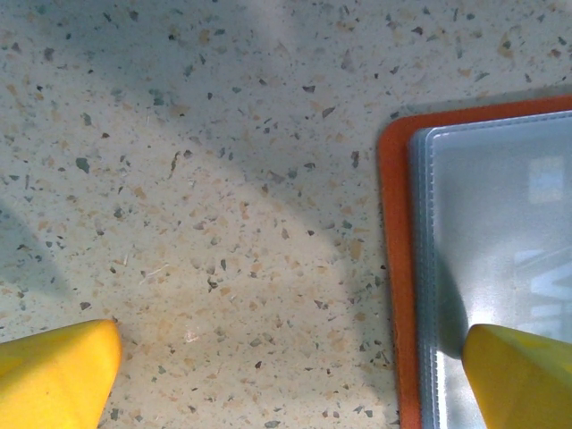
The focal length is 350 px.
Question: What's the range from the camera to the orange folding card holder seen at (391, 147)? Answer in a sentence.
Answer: I'd estimate 92 millimetres.

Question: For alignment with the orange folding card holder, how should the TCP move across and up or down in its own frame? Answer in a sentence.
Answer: Move the gripper 26 millimetres to the right and 47 millimetres up.

